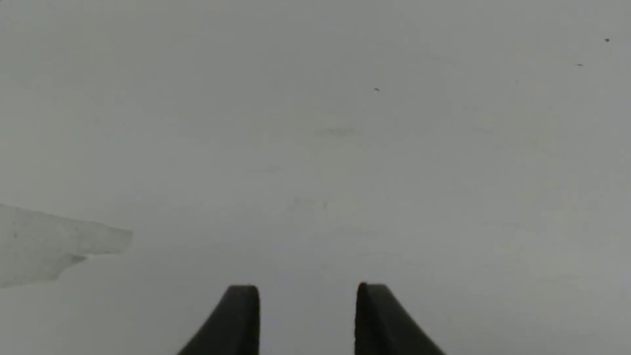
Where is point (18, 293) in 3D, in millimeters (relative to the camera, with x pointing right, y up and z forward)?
(-126, -49, 248)

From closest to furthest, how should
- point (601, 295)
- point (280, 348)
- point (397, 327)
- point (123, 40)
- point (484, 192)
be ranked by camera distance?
1. point (397, 327)
2. point (280, 348)
3. point (601, 295)
4. point (484, 192)
5. point (123, 40)

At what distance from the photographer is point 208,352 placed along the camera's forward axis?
0.288ft

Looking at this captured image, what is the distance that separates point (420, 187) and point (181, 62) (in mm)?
173

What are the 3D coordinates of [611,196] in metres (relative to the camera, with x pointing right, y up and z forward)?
(0.155, -0.010, 0.320)

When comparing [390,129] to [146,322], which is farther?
[390,129]

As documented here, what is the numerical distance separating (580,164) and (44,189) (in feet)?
0.933

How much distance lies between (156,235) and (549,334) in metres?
0.178

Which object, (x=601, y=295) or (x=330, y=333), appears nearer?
(x=330, y=333)

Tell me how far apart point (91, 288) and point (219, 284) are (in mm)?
55

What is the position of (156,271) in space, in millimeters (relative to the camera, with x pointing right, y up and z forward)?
(-71, -42, 261)

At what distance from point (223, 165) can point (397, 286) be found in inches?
4.39

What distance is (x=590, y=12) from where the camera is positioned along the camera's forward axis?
46.1 cm

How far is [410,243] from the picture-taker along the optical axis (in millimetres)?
286

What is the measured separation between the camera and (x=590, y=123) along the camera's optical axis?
363 millimetres

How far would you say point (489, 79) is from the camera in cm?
38.8

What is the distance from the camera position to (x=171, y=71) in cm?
36.8

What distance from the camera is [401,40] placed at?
414 millimetres

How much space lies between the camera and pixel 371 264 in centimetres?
27.5

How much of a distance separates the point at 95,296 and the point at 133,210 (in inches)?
1.96

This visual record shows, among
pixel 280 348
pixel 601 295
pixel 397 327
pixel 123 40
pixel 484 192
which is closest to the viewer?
pixel 397 327

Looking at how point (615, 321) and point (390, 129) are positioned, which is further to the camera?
point (390, 129)

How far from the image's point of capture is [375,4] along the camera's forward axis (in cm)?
44.7
